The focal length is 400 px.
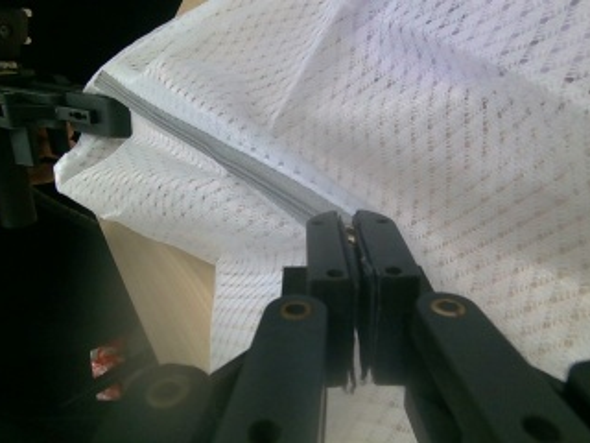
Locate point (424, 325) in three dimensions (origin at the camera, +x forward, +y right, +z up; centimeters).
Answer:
(6.3, 2.1, -1.7)

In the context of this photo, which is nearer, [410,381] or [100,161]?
[410,381]

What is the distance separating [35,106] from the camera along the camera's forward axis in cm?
17.8

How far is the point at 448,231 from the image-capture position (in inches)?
5.65

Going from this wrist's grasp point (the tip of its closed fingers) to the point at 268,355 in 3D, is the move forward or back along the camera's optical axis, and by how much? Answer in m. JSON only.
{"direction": "back", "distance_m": 0.053}

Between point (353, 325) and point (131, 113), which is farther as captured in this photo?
point (131, 113)

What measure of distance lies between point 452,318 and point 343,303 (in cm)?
2.0

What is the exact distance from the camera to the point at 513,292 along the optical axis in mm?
125

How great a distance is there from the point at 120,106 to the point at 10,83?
60mm

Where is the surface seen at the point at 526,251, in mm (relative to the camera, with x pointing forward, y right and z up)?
(125, 74, -10)

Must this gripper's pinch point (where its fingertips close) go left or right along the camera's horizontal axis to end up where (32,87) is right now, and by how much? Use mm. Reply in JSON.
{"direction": "left", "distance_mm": 137}

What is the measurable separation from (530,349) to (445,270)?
0.036 metres

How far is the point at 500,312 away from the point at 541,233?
2.8 cm

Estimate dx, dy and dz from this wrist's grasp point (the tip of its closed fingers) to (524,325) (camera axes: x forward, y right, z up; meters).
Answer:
(0.008, 0.057, -0.026)

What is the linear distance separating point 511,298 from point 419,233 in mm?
39

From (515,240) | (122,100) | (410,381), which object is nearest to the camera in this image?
(410,381)

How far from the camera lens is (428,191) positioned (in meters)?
0.149

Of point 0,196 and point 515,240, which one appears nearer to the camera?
point 515,240

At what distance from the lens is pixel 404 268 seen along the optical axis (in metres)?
0.074

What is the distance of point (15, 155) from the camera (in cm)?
20.1

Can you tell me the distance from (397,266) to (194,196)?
121 millimetres

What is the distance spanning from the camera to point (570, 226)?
0.382ft

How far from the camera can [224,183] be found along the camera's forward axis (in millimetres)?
175

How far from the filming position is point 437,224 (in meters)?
0.147

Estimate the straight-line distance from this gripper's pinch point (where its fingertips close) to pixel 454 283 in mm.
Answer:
51

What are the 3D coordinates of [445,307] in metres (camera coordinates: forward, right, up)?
(0.067, 0.025, -0.014)

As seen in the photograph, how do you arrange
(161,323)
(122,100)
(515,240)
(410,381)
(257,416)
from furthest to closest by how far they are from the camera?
1. (161,323)
2. (122,100)
3. (515,240)
4. (410,381)
5. (257,416)
